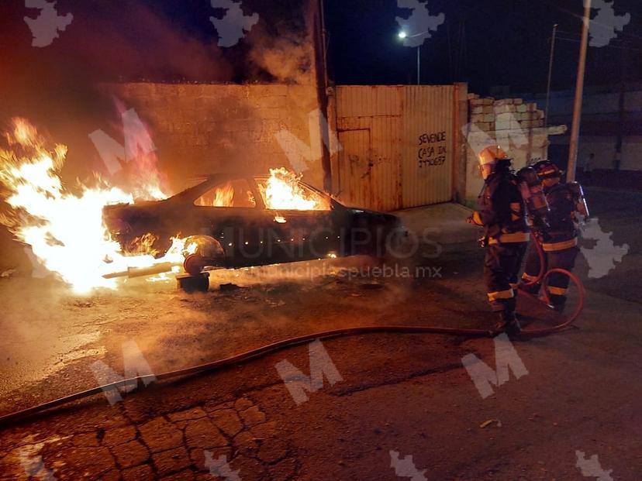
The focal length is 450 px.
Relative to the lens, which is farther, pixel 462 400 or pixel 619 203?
pixel 619 203

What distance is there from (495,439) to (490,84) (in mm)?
23024

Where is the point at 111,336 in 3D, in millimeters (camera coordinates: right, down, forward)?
(-2257, 1035, 4832)

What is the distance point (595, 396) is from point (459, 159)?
937cm

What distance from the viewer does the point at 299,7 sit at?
9594 millimetres

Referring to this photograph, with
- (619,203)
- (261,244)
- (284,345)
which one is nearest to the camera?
(284,345)

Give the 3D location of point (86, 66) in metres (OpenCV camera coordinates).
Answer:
(-4.44, -3.30, 8.49)

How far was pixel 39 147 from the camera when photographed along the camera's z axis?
24.6 ft

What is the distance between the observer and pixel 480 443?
3094 millimetres

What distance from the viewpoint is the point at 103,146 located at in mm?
8297

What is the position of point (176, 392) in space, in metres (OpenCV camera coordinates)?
(-1.21, 1.27, 3.75)

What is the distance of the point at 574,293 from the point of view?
611 cm

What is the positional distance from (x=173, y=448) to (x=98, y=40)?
27.9 ft

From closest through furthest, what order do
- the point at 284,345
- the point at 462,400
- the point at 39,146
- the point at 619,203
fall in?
the point at 462,400, the point at 284,345, the point at 39,146, the point at 619,203

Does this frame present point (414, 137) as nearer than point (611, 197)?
Yes

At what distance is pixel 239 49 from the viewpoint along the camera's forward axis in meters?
9.71

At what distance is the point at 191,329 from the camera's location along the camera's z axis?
502 cm

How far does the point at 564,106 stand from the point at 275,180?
20.1 metres

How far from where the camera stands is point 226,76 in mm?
9633

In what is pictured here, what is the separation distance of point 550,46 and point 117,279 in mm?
23828

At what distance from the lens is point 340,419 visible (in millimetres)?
3375

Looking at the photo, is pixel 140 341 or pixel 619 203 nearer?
pixel 140 341

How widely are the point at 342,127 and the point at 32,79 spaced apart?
6.11m
